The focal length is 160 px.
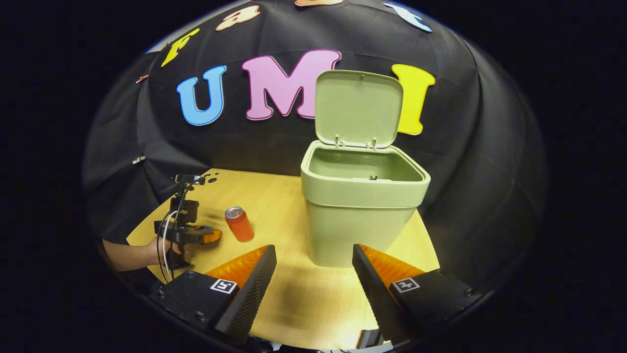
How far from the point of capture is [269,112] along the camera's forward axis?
1.680 feet

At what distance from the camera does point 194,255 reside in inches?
12.91

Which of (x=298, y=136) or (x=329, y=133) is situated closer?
(x=329, y=133)

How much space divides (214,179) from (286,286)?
2.342 feet

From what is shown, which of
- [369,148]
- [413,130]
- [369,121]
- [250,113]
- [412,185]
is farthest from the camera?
[250,113]

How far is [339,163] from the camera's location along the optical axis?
0.40 metres

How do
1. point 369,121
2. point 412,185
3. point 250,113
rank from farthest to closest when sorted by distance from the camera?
point 250,113 > point 369,121 > point 412,185

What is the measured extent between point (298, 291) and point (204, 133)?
2.703 feet

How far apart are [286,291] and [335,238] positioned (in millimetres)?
203

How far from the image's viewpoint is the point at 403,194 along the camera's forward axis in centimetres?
19.7

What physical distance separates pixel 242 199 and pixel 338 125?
498mm

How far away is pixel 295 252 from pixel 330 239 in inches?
7.16

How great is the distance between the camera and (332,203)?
0.21 m

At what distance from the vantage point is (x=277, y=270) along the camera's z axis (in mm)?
336

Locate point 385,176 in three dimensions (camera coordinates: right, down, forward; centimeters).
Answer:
(18.7, -1.8, 37.9)

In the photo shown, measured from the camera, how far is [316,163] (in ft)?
1.26

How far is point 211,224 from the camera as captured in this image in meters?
0.46

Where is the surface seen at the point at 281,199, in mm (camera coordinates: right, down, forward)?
(-127, 79, 612)

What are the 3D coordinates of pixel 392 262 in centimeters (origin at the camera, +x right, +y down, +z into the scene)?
(6.2, 7.2, 9.8)

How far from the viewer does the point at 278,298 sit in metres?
0.26

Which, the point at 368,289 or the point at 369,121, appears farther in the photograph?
the point at 369,121

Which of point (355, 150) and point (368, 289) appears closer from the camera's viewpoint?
point (368, 289)

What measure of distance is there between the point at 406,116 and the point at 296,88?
393 millimetres
